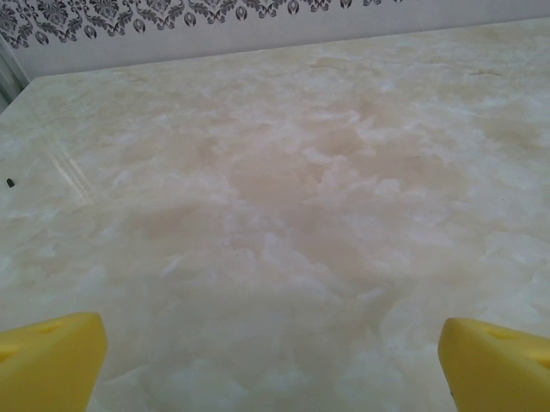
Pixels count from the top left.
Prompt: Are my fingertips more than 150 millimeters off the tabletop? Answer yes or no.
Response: No

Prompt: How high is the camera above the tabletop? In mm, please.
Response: The camera is at 170 millimeters.

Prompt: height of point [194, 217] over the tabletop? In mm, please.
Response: It's 0 millimeters up.

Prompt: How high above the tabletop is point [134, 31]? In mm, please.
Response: Its height is 36 millimeters.

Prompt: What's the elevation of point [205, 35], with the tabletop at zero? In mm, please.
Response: It's 22 millimeters up.

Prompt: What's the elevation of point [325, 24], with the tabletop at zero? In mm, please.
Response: It's 18 millimeters up.

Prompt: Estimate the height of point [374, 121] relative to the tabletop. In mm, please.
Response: It's 0 millimeters up.

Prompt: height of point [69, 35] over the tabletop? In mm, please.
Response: It's 41 millimeters up.

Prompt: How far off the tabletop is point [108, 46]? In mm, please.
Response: It's 24 millimeters up.

